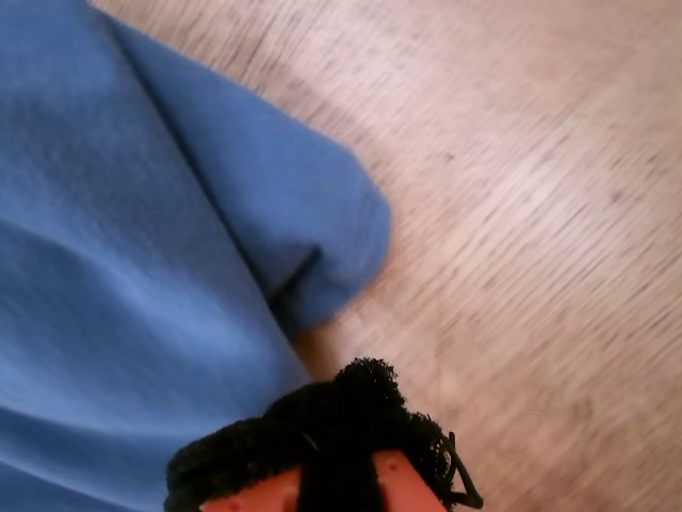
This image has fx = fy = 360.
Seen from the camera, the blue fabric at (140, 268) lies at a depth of 10 cm.
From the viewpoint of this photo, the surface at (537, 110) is 11 cm away.
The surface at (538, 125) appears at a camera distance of 11 cm.
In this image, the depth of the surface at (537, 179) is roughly 12 cm.
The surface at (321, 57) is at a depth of 12 cm.
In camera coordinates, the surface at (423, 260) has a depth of 13 cm.
